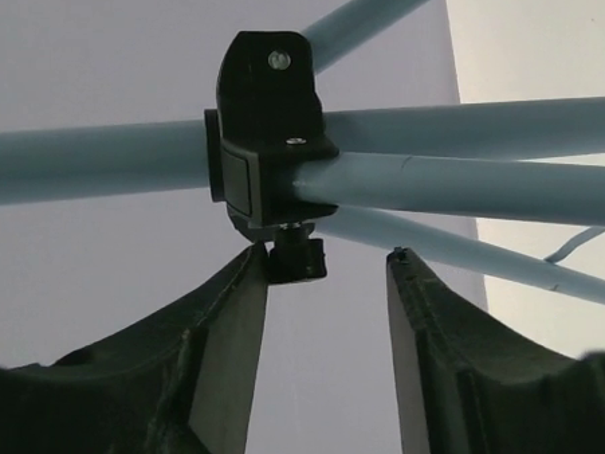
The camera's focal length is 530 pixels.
range to the black leg hub at (263, 143) (centimeters): 14.2
depth at the spot at pixel (93, 302) (centimeters): 56.6
distance from camera to the spot at pixel (407, 114) (centimeters): 16.1
lens-to-spot at pixel (432, 30) distance (centimeters): 63.2
nearest to cam (the spot at pixel (287, 207)|the spot at pixel (596, 446)): spot at pixel (596, 446)
the spot at pixel (519, 198) camera distance (centimeters): 11.8
